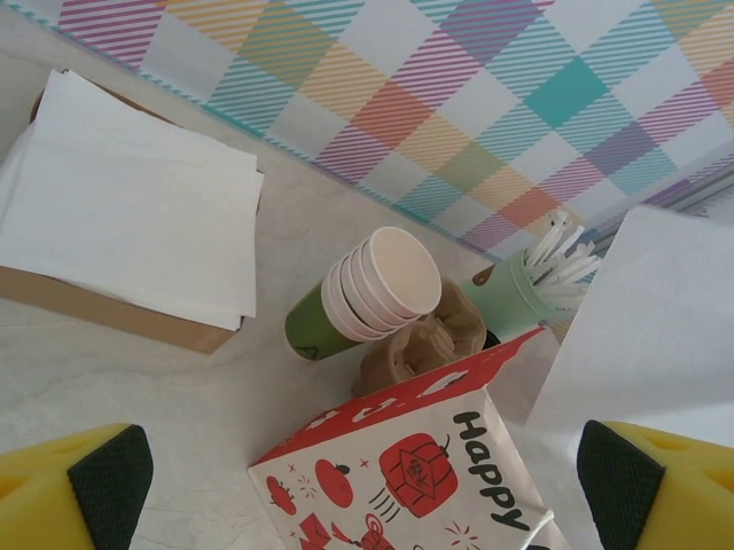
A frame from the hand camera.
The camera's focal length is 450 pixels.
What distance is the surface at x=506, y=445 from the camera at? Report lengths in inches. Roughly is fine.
Close to 9 in.
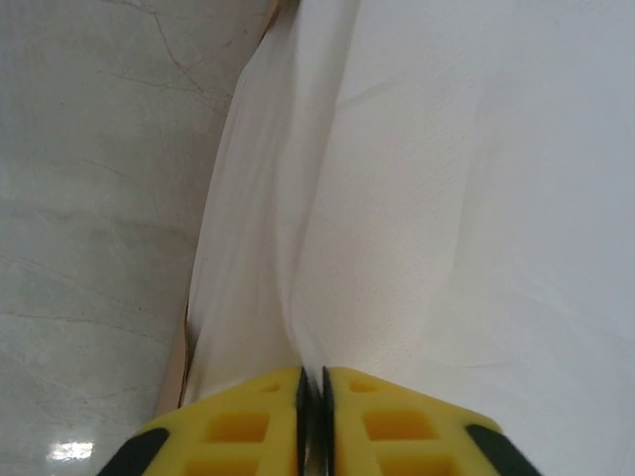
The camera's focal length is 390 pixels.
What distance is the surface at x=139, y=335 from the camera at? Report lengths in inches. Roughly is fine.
Close to 5 in.
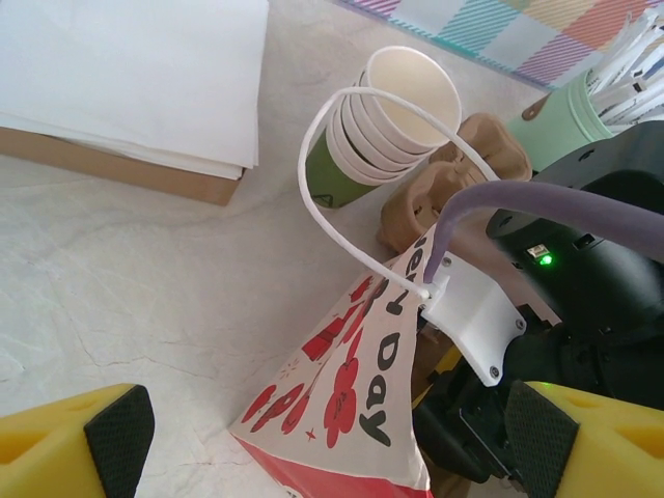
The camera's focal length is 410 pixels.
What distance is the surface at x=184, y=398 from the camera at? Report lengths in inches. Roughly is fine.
Close to 13 in.
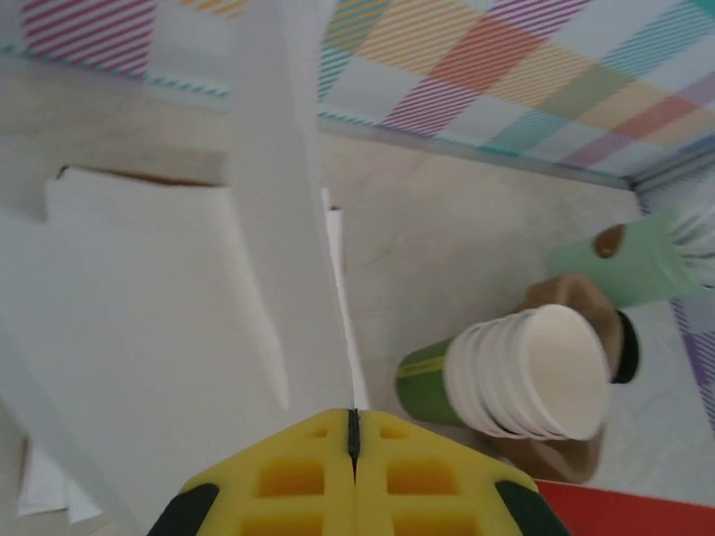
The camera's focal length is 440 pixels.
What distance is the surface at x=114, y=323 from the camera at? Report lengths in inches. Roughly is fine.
Close to 11 in.
